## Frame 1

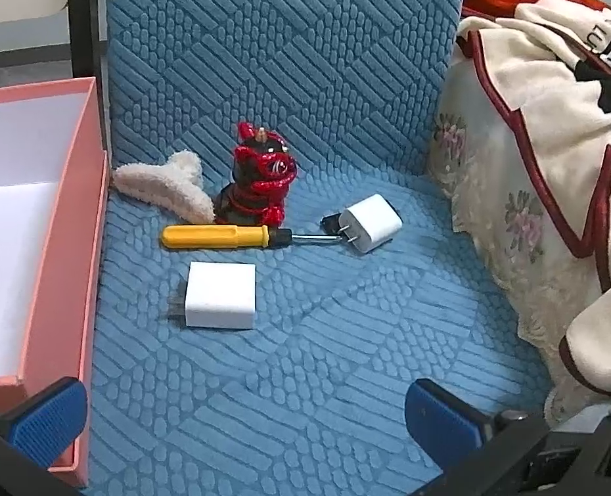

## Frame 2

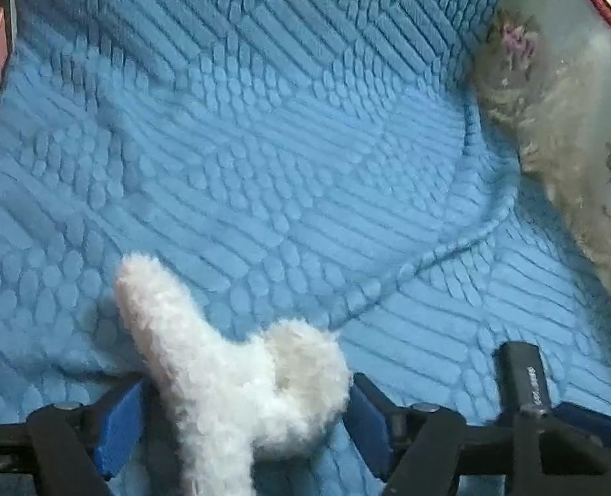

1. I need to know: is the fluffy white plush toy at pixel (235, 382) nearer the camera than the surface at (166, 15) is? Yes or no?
Yes.
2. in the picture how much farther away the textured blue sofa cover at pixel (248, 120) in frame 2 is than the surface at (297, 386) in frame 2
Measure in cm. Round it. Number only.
15
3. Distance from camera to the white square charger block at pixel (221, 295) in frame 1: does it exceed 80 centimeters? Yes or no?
No.
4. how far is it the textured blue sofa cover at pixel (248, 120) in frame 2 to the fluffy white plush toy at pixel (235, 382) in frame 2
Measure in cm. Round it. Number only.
19
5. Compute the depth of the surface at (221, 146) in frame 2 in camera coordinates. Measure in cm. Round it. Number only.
26
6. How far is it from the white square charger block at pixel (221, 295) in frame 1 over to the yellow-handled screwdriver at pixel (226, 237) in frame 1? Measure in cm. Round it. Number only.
8
